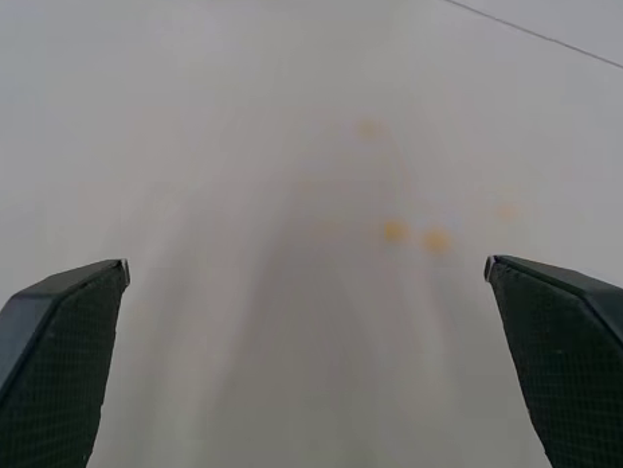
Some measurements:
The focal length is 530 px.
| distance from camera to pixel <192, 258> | 7 in |
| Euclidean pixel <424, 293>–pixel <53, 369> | 5 in |
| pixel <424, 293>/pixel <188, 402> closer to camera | Pixel <188, 402> |
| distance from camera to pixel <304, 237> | 7 in |
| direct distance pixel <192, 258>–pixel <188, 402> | 2 in |
